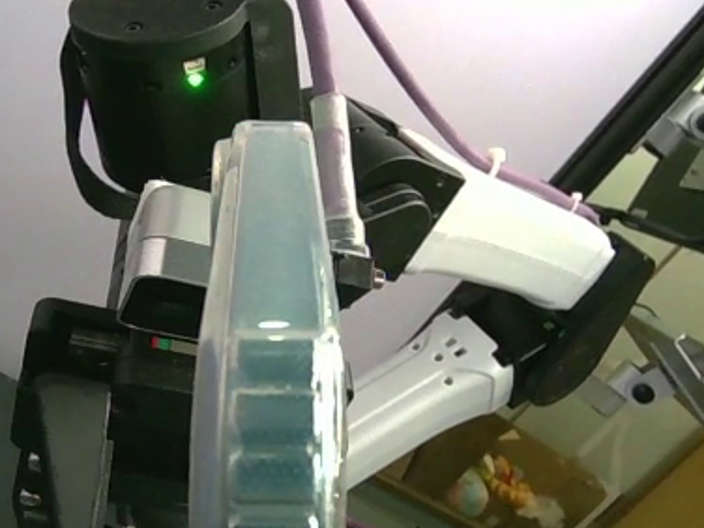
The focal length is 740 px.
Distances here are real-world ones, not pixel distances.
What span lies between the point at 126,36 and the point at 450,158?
0.633 feet

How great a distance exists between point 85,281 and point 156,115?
1.681 feet

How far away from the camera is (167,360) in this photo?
0.668 feet

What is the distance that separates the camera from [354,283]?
6.99 inches

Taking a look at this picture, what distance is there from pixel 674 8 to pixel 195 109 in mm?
654

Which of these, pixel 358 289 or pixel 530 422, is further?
pixel 530 422

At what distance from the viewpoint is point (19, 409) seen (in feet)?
0.741

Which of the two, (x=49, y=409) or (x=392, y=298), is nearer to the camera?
(x=49, y=409)

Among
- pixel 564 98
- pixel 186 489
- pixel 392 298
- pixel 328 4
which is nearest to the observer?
pixel 186 489

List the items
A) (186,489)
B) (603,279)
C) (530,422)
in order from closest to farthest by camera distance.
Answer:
(186,489), (603,279), (530,422)

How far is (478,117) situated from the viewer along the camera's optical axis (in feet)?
2.421

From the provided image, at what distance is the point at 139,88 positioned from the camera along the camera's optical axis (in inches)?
8.79

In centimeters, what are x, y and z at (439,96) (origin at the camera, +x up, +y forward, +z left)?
(15.7, 71.8, -7.9)

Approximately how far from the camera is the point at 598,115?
77.5 centimetres

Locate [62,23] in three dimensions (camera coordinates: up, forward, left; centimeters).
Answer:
(20.1, 59.9, 24.1)

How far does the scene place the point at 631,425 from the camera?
364.1 cm

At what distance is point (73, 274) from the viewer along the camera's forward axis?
0.690 m

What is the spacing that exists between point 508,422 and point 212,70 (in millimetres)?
3464

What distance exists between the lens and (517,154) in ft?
2.521

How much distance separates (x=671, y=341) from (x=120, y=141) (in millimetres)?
591

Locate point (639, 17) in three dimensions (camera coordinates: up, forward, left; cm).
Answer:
(23.0, 74.3, -26.7)

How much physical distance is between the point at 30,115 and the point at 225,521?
25.41 inches

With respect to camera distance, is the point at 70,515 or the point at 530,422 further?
the point at 530,422
